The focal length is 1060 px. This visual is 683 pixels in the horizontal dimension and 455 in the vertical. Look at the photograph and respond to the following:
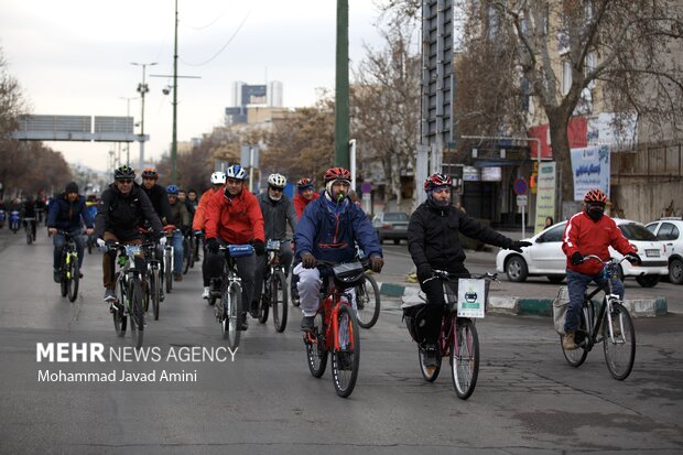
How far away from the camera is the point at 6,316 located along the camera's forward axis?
13.6m

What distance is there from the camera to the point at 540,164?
1404 inches

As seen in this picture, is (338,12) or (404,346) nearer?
(404,346)

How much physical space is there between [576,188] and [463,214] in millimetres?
28935

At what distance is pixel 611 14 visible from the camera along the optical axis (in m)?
31.5

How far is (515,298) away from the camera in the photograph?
1675 centimetres

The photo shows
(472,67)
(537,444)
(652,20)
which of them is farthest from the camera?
(472,67)

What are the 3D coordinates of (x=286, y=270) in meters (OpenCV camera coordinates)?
(-0.75, 0.59, 14.64)

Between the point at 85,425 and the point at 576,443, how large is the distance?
127 inches

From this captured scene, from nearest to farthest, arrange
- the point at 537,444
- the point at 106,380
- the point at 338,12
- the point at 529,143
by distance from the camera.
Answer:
the point at 537,444 < the point at 106,380 < the point at 338,12 < the point at 529,143

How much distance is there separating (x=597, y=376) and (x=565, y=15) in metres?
23.3

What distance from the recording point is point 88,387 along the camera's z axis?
335 inches

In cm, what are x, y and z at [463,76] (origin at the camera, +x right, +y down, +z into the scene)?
(454, -563, 3966)

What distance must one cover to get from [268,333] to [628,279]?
15606mm

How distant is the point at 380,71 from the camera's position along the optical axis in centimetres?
5631

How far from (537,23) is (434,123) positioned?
1459 centimetres

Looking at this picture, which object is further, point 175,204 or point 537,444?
point 175,204

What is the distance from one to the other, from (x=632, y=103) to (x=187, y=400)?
26.6 m

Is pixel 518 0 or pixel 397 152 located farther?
pixel 397 152

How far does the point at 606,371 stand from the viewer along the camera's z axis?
10.3m

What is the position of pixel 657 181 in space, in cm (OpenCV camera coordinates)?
(1270, -186, 4275)

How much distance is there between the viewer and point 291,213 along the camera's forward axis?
14.1 m

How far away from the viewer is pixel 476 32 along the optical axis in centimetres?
3288
